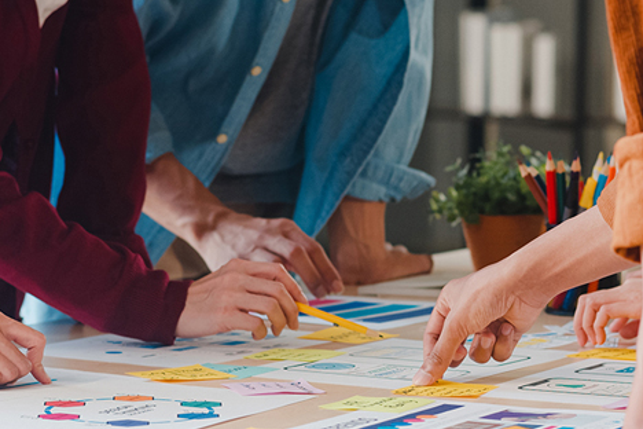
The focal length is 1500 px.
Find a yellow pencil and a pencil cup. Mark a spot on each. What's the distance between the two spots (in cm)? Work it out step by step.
Yellow pencil: at (338, 321), depth ~ 148.3 cm
Pencil cup: at (574, 293), depth ~ 164.4 cm
Difference across the image ~ 25.3 cm
Depth difference = 164.4 - 148.3 = 16.1 cm
Total distance = sqrt(difference across the image**2 + depth difference**2) = sqrt(25.3**2 + 16.1**2) = 30.0 cm
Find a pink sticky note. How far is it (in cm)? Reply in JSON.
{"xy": [274, 388], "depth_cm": 121.6}
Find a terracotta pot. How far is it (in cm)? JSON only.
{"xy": [500, 237], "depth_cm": 188.0}
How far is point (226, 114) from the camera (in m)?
1.918
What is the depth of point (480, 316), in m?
1.270
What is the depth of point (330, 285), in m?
1.758
